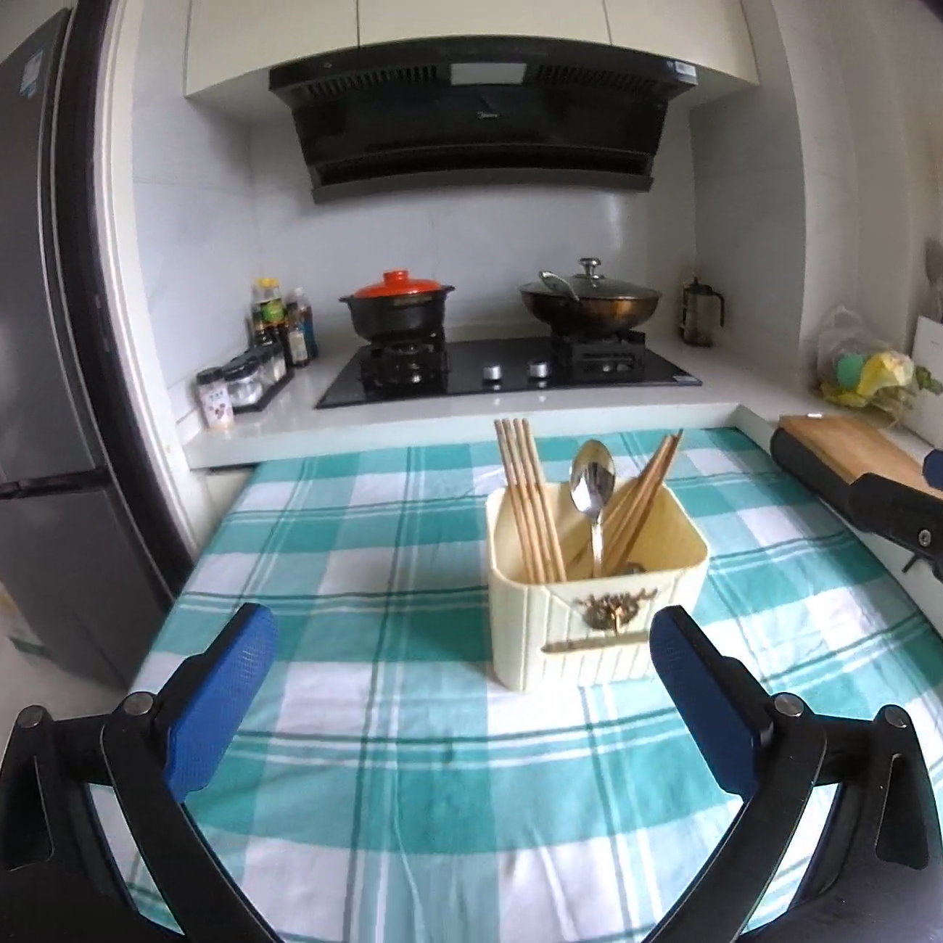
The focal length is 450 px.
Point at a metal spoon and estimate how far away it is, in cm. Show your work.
Location: (591, 473)
Endpoints: (592, 439), (592, 551)
Size in the image = 551 − 439 = 112 px
Actual size ≈ 9.7 cm
Distance = focal length × actual size / size in the image = 450 × 9.7 / 112 = 39.0 cm
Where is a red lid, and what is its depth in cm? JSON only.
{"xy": [397, 283], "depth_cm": 87.4}
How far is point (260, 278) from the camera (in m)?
1.06
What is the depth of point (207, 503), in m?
0.79
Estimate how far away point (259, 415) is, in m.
0.82
